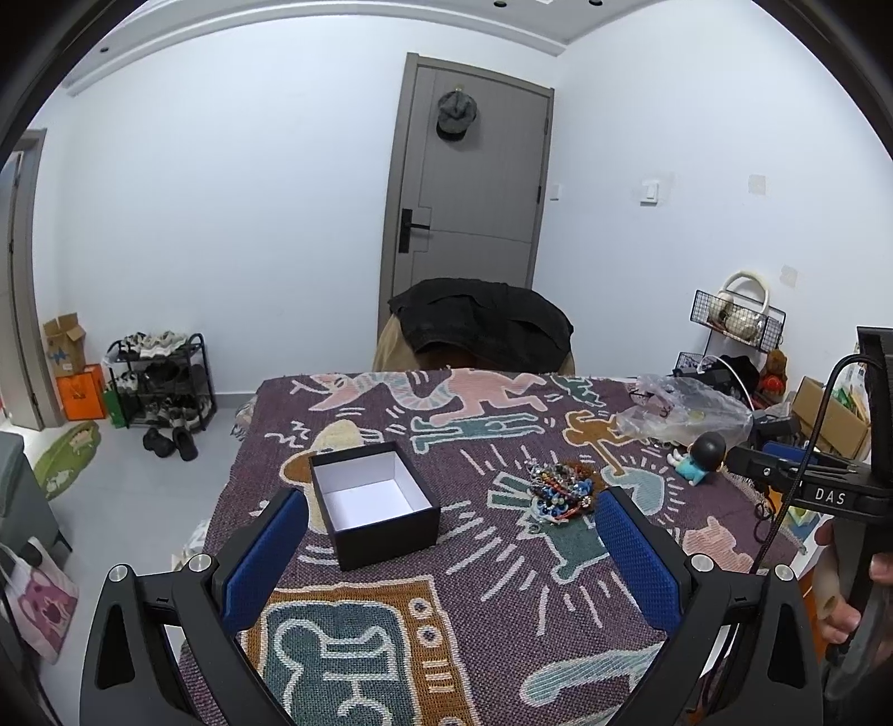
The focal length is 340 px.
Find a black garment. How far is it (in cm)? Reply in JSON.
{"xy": [509, 326], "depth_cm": 86.9}
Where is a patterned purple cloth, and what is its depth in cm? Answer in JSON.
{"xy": [516, 621], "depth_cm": 25.4}
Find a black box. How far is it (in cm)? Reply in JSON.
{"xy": [379, 522], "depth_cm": 27.8}
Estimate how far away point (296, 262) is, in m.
1.57
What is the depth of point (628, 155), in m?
1.07
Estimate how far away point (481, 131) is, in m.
1.48
